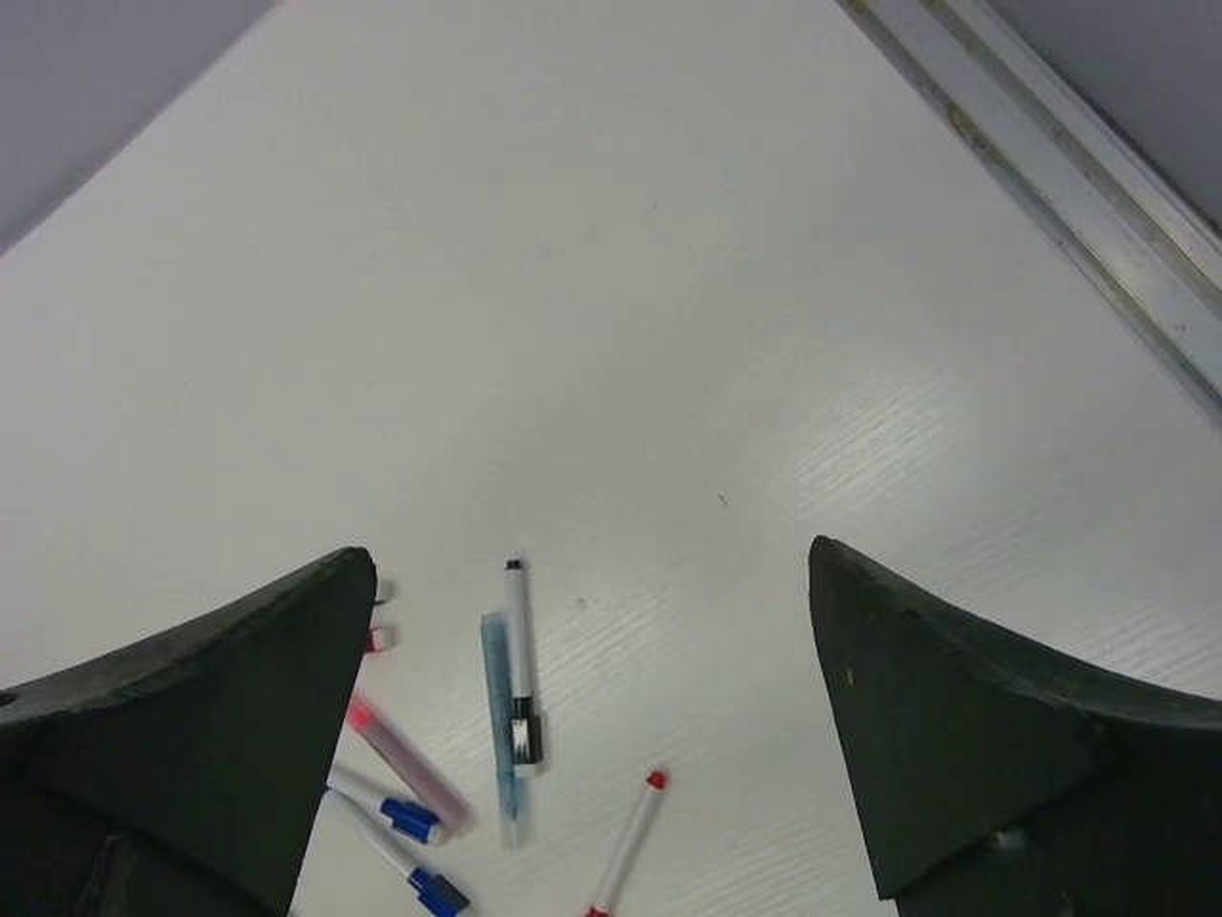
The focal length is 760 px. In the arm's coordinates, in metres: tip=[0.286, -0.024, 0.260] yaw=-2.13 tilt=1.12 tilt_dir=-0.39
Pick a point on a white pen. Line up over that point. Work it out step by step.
White pen: at (524, 717)
Where the gripper would land: (759, 600)
Gap right in the image ≈ -0.122 m
Gap up in the image ≈ -0.058 m
Image right, in the arm's axes = (cos(yaw), sin(yaw)) = (cos(-2.13), sin(-2.13)) = (-0.531, -0.848)
Image up, in the arm's axes = (-sin(yaw), cos(yaw)) = (0.848, -0.531)
Move = gap right · image right + gap up · image up = -0.122 · (-0.531, -0.848) + (-0.058) · (0.848, -0.531) = (0.016, 0.134) m
New position = tip + move = (0.286, -0.024) + (0.016, 0.134) = (0.302, 0.110) m
Length of the move = √(0.016² + 0.134²) = 0.135 m
Already lined up (within 0.02 m)? 0.135 ≥ 0.02, so no
